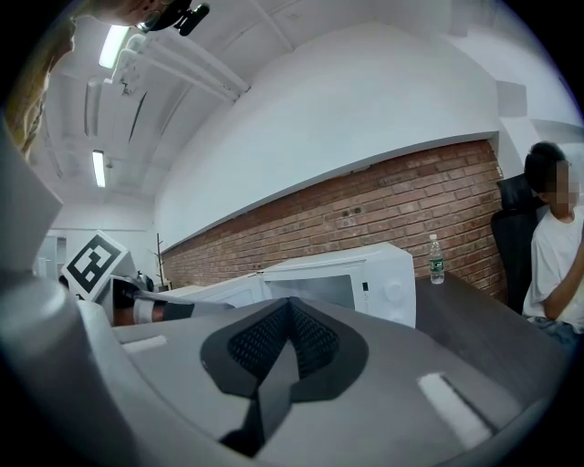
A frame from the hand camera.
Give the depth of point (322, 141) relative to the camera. It's 69 centimetres away.
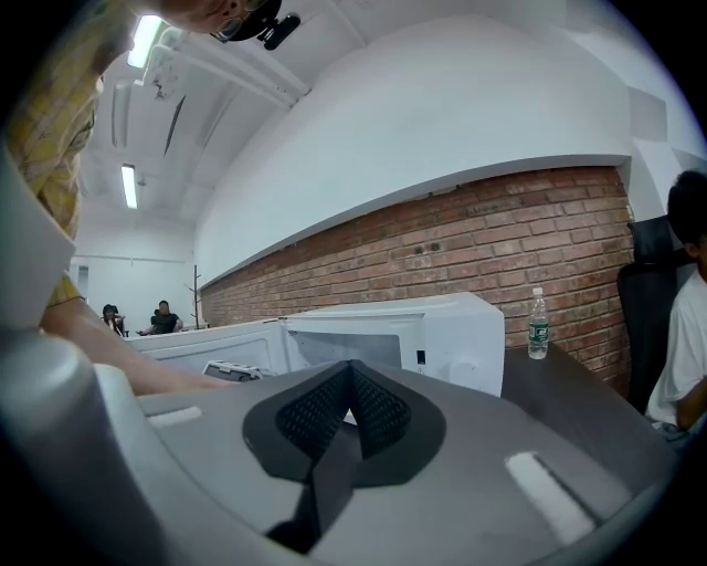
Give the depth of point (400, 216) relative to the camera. It's 71 centimetres away.
